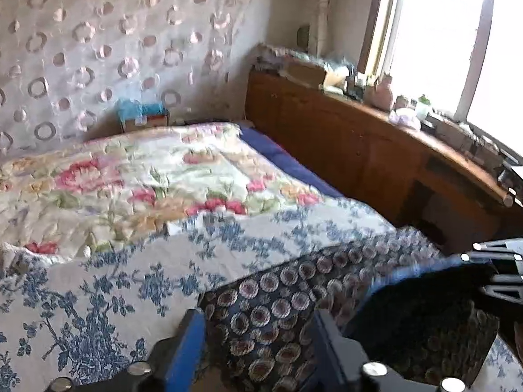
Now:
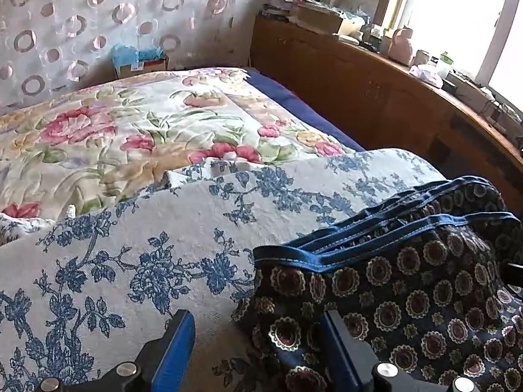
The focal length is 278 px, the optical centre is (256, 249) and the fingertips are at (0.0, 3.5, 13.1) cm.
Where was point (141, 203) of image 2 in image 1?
[146, 245]
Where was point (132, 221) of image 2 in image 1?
[141, 257]
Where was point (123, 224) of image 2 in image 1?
[135, 258]
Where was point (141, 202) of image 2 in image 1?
[146, 245]
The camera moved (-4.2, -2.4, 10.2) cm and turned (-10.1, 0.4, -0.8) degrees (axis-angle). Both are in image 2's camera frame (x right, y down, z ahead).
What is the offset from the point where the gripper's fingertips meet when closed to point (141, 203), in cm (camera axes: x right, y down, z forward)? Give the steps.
In image 1: (146, 245)
Lens distortion: small
Corrected for the turn = (146, 245) rotated by (10.1, -0.4, 0.8) degrees = (142, 194)
Parallax in y = 194 - 203 = -9 px, too small to triangulate
Depth: about 16.4 cm
Right of the camera: about -7.3 cm
Down from the camera: about -2.9 cm
From the fingertips = (right, down, depth) - fingertips = (-7.3, -2.9, 16.4) - (0.0, 3.5, 13.1) = (-7.3, -6.4, 3.3) cm
Between the fingers? no
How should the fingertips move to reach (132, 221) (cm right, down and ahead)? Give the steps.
In image 1: (141, 257)
Lens distortion: too large to triangulate
Depth: about 15.5 cm
Right of the camera: about -7.4 cm
Down from the camera: about -1.7 cm
From the fingertips = (right, down, depth) - fingertips = (-7.4, -1.7, 15.5) - (0.0, 3.5, 13.1) = (-7.4, -5.2, 2.4) cm
Between the fingers? no
